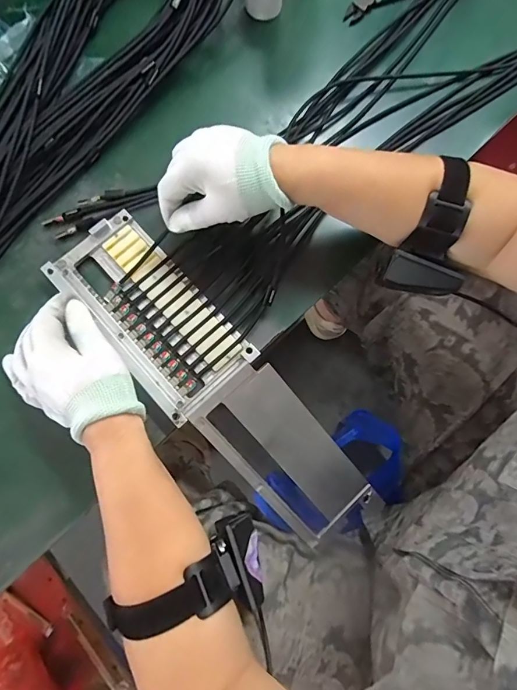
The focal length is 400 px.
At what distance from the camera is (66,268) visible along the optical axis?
0.39 meters

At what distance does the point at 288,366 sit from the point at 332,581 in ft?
2.35

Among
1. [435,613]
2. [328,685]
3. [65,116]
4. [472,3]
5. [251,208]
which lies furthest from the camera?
[472,3]

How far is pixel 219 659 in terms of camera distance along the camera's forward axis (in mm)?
281

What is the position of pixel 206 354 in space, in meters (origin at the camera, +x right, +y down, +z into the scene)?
(-0.049, 0.008, 0.373)

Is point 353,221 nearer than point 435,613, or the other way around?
point 435,613

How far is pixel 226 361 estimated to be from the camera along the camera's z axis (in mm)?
370

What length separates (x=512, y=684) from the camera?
0.16 meters

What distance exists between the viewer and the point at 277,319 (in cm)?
39.0

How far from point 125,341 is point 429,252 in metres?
0.28

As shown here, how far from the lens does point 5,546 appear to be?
344 millimetres

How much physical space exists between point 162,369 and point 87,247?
14.4cm

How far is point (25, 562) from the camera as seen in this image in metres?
0.34

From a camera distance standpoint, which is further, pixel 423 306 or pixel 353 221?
pixel 423 306

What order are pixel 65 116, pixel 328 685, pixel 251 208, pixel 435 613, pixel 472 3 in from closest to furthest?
pixel 435 613 → pixel 251 208 → pixel 328 685 → pixel 65 116 → pixel 472 3

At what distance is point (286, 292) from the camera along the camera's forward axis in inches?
15.64

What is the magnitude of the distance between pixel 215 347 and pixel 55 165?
0.25m

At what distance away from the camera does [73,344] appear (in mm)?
327

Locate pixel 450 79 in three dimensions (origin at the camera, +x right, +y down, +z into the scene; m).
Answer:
(0.209, -0.288, 0.433)

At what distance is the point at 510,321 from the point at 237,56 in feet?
1.35

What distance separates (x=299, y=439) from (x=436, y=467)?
0.19 metres

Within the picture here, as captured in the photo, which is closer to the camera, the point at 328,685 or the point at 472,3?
the point at 328,685

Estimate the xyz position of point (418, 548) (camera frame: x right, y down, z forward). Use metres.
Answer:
(0.114, 0.145, 0.283)
